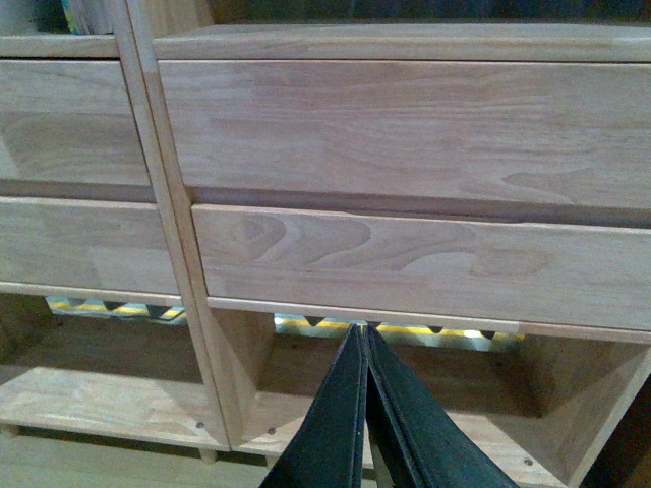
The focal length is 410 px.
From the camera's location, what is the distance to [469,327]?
496mm

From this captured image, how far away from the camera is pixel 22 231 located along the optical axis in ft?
1.708

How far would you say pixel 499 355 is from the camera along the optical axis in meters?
0.891

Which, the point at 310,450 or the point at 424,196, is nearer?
the point at 310,450

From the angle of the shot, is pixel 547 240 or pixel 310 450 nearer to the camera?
pixel 310 450

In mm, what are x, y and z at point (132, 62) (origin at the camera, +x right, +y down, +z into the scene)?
(-185, -178, 384)

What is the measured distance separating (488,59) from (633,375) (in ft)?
1.441

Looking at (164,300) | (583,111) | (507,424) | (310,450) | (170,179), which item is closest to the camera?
(310,450)

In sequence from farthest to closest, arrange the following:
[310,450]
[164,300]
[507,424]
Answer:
1. [507,424]
2. [164,300]
3. [310,450]

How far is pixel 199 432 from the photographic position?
2.404 feet

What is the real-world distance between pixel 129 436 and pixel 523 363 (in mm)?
801

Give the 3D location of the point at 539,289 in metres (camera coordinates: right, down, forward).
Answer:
(0.244, 0.047, 0.459)

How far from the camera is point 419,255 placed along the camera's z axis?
1.503 ft

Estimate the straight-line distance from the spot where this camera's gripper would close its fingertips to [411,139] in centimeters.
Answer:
32.2

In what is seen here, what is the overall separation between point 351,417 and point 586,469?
0.753 metres

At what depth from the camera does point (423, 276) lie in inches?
18.57

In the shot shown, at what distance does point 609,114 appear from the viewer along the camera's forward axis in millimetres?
351

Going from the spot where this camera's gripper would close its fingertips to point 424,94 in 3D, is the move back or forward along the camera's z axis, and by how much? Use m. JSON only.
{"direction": "forward", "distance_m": 0.262}

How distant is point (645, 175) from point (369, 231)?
10.48 inches

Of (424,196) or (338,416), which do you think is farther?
(424,196)

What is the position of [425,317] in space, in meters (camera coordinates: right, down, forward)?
(0.124, 0.086, 0.500)

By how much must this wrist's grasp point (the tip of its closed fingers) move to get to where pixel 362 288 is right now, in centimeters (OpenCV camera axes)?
(3.7, 2.6, 39.3)

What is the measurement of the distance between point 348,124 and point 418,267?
18.3 centimetres

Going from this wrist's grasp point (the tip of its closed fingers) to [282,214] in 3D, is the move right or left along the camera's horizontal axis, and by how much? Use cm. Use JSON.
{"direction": "left", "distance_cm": 5.6}

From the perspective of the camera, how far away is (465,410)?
30.56 inches

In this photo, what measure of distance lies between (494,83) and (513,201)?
120 millimetres

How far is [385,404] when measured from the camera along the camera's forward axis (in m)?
0.074
